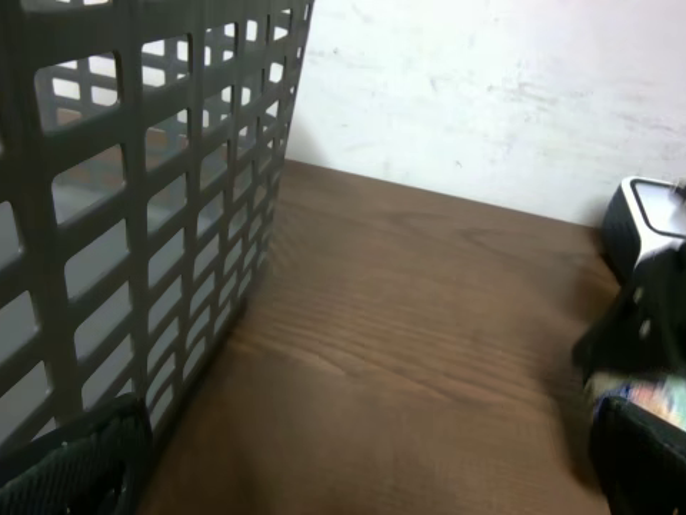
Any idea how far the spot at (366, 349) is from the spot at (416, 60)? I need it in mm.

364 mm

Can you tell how far the spot at (280, 411) is from the camera? I need it in mm.

292 mm

camera to the spot at (559, 243) distance pls
I need it in mm.

537 mm

Find the distance between the spot at (559, 243) and the spot at (388, 80). I need it in mm.

284 mm

Which object, the spot at (516, 414) or the spot at (572, 70), has more distance to the camera?

the spot at (572, 70)

Who's farther from the camera here, the spot at (366, 349) or the spot at (416, 60)?

the spot at (416, 60)

So is the spot at (388, 80) further from the camera than 1000 mm, would you say? True or false?

false

